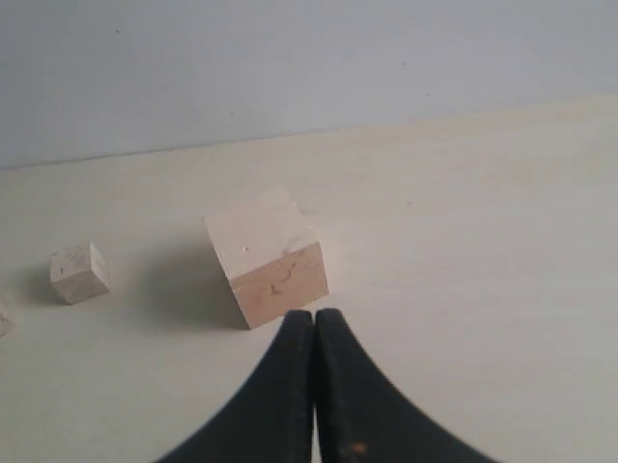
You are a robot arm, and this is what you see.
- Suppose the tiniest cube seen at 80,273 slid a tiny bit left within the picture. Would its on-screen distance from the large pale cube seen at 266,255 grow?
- Yes
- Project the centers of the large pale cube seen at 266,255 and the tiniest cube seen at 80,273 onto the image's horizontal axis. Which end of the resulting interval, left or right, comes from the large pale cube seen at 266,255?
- Right
